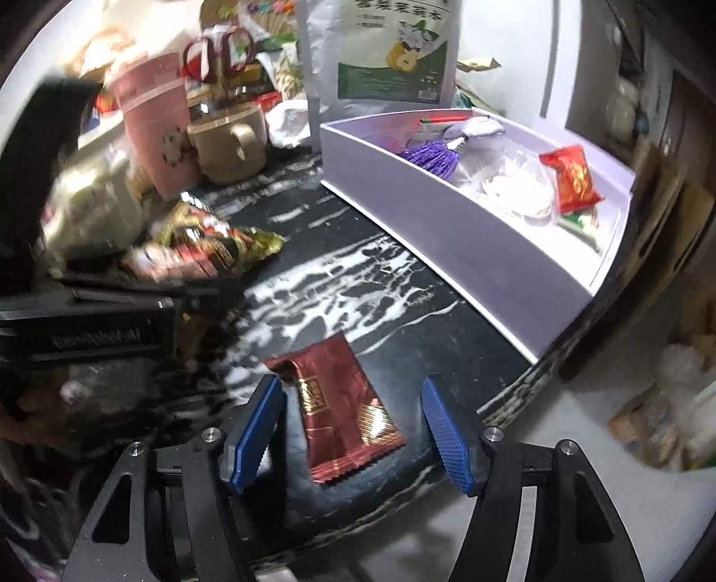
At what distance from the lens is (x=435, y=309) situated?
151 millimetres

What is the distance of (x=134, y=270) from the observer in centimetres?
11.9

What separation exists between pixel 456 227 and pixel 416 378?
0.080 meters

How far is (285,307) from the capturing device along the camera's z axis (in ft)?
0.511

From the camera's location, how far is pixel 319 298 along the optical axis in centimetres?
15.9

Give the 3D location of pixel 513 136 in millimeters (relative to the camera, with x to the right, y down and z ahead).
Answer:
(187, -197, 236)

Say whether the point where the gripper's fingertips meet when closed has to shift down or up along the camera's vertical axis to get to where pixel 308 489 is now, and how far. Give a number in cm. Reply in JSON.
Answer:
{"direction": "down", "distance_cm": 4.2}

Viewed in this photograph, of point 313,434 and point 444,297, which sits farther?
point 444,297

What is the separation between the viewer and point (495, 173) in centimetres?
21.5

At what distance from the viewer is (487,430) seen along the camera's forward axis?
2.88 inches

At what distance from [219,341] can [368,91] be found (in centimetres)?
28.1

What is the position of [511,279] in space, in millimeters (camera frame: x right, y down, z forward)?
(77, -13, 117)

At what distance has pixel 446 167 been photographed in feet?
0.666

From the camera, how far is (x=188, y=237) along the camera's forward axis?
13.8 cm

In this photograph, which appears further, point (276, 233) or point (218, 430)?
point (276, 233)

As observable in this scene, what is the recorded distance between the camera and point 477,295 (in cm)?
14.4

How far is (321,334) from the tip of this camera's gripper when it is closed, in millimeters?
31

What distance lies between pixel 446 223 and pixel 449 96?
0.847ft

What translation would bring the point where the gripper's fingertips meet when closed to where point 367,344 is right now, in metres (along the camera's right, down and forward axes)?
(0.007, -0.017, 0.011)

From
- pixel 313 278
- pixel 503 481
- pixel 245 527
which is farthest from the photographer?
pixel 313 278

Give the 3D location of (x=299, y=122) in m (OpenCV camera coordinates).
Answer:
(-0.061, -0.212, 0.264)

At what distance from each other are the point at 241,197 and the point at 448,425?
255 millimetres

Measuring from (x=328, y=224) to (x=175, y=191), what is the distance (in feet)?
0.672

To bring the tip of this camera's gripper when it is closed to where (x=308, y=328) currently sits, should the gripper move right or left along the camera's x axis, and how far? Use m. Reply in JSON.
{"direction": "left", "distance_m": 0.025}

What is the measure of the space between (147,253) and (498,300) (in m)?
0.196

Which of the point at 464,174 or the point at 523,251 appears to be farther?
the point at 464,174

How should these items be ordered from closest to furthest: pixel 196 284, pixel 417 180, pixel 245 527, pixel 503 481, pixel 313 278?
pixel 503 481
pixel 245 527
pixel 196 284
pixel 417 180
pixel 313 278
